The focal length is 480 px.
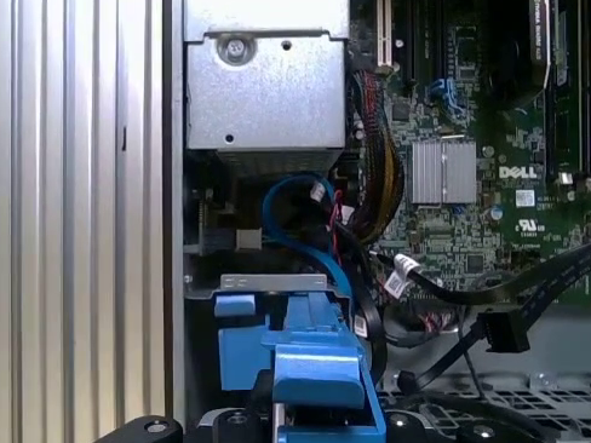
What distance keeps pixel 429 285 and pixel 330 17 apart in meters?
0.13

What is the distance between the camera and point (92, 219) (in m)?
0.35

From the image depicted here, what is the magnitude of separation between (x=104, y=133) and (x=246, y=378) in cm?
24.0

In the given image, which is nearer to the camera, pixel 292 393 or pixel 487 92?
pixel 292 393

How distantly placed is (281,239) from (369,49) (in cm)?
15.9

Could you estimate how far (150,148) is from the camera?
0.35 m

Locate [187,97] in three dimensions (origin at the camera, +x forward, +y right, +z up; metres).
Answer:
(0.188, -0.043, 0.049)

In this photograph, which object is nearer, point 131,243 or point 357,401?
point 357,401

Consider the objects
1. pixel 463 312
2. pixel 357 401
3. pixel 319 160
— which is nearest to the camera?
pixel 357 401

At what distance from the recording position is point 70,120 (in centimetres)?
35.2

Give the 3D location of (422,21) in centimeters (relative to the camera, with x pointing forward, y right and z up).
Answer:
(33.8, 8.7, 13.8)

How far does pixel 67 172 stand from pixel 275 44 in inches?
9.05

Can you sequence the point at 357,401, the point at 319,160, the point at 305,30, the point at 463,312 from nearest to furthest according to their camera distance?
the point at 357,401 → the point at 305,30 → the point at 319,160 → the point at 463,312

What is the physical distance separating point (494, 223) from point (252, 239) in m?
0.18

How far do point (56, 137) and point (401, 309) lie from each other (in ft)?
0.93

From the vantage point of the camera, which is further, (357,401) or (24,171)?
(24,171)

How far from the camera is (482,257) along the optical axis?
1.107 ft

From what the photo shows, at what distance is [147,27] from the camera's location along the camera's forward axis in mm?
359

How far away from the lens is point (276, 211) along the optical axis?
0.27m

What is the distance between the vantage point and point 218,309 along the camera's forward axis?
0.622 feet

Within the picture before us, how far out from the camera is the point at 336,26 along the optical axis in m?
0.19

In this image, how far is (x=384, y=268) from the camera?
265mm

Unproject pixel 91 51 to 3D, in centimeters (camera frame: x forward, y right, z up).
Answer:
(35.5, -15.3, 12.8)
